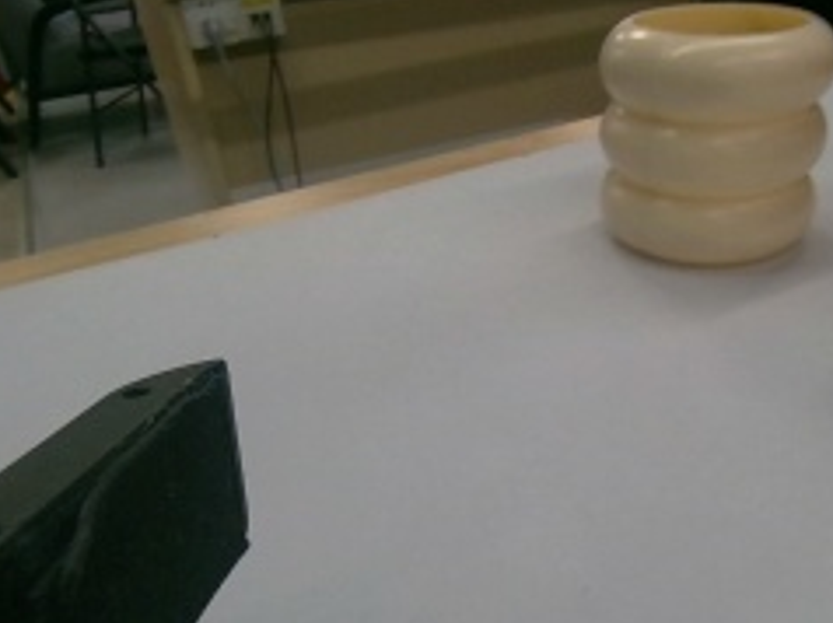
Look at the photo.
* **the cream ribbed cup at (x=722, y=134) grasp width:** 10 cm
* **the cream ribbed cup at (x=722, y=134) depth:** 31 cm
